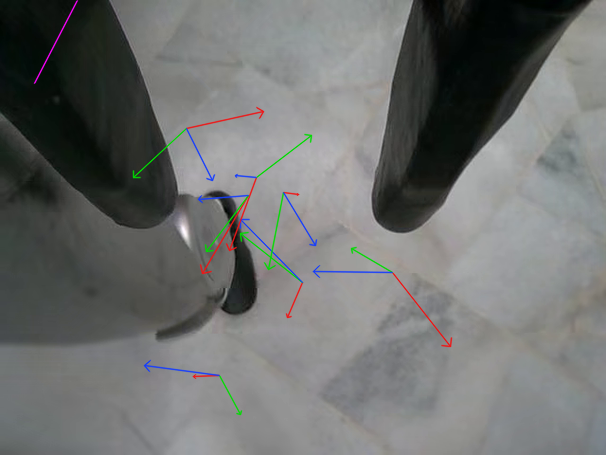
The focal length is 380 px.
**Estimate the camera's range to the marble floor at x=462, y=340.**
58.4 cm

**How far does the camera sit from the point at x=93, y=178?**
7.3 cm

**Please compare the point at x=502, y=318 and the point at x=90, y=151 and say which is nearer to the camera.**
the point at x=90, y=151

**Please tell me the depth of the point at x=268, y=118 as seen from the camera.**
61.6 cm

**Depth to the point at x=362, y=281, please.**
58.8 cm

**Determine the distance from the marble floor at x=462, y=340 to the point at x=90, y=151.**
62.1 cm

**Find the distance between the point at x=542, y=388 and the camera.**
57.8 cm

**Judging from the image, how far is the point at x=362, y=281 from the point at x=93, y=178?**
54.0 cm

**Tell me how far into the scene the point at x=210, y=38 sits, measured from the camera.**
63.2 cm

